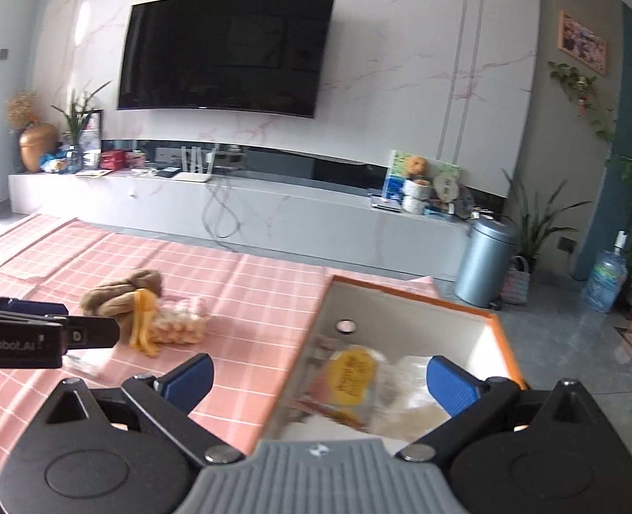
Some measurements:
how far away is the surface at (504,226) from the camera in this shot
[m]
1.45
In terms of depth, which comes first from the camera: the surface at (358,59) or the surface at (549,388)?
surface at (549,388)
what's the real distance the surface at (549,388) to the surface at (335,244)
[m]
1.20
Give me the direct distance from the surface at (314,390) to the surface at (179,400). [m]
0.25
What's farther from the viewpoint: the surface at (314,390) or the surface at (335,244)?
surface at (335,244)
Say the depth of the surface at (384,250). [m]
1.67
